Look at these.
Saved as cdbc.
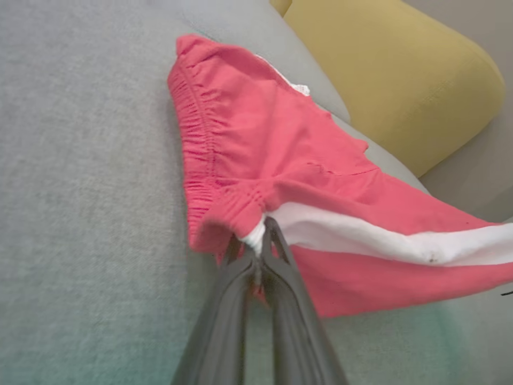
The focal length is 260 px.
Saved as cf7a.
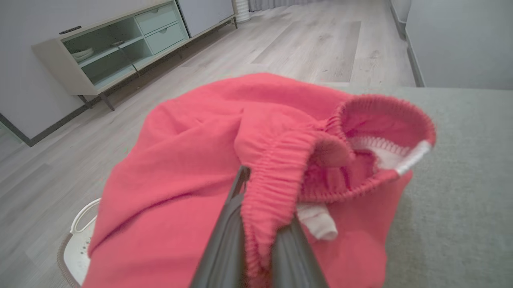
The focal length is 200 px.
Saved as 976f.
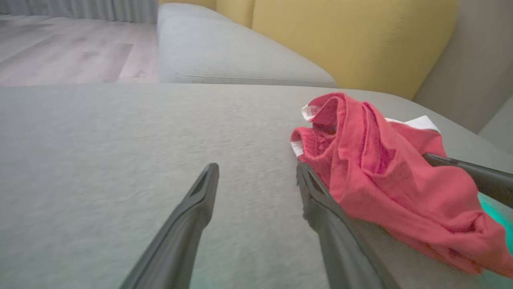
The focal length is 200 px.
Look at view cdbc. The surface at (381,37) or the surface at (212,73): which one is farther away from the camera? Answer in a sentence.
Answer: That would be the surface at (381,37).
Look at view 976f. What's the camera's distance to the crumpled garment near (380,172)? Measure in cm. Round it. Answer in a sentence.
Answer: That's 13 centimeters.
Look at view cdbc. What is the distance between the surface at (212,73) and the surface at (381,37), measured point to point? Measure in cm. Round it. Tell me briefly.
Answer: Around 90 centimeters, point to point.
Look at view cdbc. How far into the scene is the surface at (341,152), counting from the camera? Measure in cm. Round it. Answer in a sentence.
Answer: I'd say 24 centimeters.
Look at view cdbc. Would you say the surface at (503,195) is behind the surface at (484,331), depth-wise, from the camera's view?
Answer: yes
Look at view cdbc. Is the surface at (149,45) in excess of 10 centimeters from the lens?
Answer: yes
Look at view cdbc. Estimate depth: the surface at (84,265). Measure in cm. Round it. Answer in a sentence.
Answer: Its depth is about 10 centimeters.
